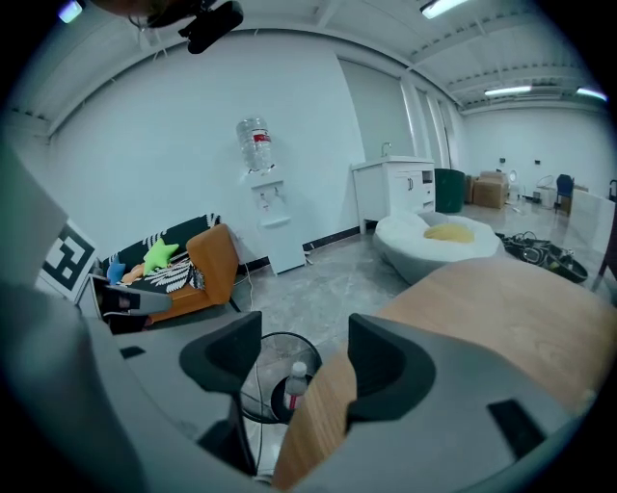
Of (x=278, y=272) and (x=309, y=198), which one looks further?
(x=309, y=198)

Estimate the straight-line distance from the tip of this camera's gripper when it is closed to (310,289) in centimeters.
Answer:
86.7

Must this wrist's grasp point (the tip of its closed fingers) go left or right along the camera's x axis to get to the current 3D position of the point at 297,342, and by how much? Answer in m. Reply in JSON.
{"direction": "left", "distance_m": 0.032}

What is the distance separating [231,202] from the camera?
3.833 ft

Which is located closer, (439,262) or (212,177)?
(439,262)

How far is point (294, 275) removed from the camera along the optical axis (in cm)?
114.0

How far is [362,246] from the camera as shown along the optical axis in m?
1.36

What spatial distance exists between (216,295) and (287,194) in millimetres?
828

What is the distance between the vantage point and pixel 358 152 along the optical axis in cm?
143.2

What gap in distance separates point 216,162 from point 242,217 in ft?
1.76

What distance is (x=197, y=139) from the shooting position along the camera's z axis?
91.1 cm

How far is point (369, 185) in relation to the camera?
1312 mm

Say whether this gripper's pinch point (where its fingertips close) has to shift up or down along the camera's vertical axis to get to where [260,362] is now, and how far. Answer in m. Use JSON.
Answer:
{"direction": "down", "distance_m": 0.452}

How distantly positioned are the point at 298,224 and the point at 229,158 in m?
0.87

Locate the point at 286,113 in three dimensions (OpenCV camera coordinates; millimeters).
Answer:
(-181, -1234, 1090)

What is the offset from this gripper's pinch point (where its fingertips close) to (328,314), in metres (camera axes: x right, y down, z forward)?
(0.122, 0.313, 0.601)

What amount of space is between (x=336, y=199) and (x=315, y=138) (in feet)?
2.18

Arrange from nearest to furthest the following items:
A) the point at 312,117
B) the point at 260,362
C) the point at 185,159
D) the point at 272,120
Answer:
the point at 260,362 → the point at 185,159 → the point at 272,120 → the point at 312,117

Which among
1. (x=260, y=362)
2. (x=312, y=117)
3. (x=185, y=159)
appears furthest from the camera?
(x=312, y=117)

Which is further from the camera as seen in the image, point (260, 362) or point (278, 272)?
point (278, 272)

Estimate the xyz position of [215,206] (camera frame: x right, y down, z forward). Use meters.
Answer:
(-0.786, -0.326, 1.126)

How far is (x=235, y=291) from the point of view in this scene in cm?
107.8

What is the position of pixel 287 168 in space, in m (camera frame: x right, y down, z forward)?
(-0.169, -0.693, 1.250)

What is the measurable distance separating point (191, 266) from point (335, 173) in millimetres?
1447

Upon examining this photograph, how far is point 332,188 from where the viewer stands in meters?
1.44

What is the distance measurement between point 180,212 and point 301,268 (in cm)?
117.9

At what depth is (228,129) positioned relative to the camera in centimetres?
98.0
